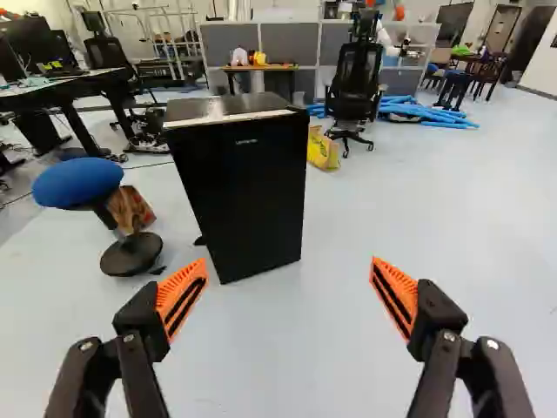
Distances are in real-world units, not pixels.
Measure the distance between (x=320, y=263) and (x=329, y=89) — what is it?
1823 millimetres

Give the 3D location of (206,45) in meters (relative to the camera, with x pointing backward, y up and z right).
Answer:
(-2.759, 2.325, -1.084)

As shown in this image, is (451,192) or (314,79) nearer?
(451,192)

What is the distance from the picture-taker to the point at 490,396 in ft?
0.27

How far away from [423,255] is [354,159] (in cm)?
121.9

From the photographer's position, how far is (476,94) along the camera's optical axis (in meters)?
4.16

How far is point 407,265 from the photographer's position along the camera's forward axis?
114.4 centimetres

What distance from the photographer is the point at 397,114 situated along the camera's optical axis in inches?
119.12

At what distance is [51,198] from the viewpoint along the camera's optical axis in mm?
708

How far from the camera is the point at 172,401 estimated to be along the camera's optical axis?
706 millimetres

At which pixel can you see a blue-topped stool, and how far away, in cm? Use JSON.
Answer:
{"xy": [79, 183], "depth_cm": 75.9}

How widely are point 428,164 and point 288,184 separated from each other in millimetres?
1915

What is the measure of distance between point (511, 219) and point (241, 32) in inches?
137.92

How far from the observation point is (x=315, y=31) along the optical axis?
106.66 inches

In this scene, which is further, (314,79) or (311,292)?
(314,79)

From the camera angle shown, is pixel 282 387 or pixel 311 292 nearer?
pixel 282 387

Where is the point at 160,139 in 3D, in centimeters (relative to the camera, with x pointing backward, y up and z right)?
(-229.4, 87.0, -140.6)

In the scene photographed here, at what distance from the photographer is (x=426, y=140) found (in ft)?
8.23
